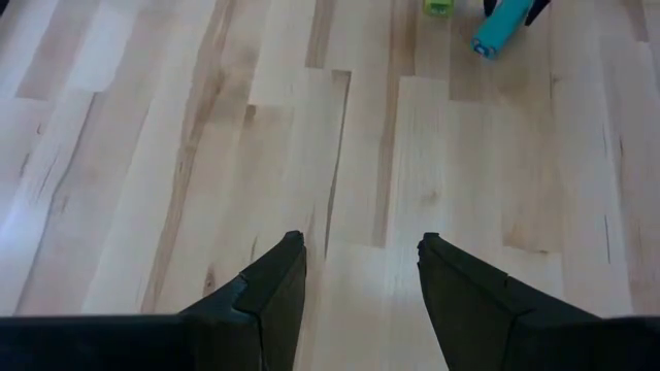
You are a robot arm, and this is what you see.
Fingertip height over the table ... 14.7 cm
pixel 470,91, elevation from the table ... 0.0 cm
